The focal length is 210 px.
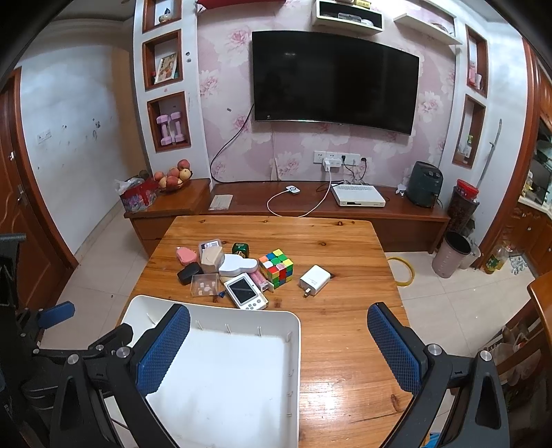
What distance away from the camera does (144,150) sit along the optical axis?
230.3 cm

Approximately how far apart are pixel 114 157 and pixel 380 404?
9.453ft

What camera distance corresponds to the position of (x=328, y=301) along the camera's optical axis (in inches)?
16.96

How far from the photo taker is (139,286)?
445mm

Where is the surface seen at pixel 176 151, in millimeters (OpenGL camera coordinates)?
(-678, 611, -1202)

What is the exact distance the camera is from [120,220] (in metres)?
1.842

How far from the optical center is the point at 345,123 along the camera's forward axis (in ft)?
3.741

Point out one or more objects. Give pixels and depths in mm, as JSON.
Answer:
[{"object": "low TV cabinet", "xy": [397, 214], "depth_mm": 1189}, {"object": "bin", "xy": [452, 255], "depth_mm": 1096}, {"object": "white charger", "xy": [315, 277], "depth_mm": 445}, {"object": "colour cube", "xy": [277, 268], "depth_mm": 430}]

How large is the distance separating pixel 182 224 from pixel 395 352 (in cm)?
67.6

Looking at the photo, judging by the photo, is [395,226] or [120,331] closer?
[120,331]

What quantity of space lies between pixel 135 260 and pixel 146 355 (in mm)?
1735

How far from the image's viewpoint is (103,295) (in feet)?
3.724

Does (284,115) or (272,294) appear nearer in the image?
(272,294)

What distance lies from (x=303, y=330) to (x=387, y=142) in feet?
4.690

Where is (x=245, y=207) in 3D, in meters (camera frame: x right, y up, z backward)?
(-0.198, 0.213, -1.234)

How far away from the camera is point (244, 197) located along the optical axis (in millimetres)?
1321

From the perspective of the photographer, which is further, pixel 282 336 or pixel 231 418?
pixel 282 336

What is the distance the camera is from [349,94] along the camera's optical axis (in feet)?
3.294
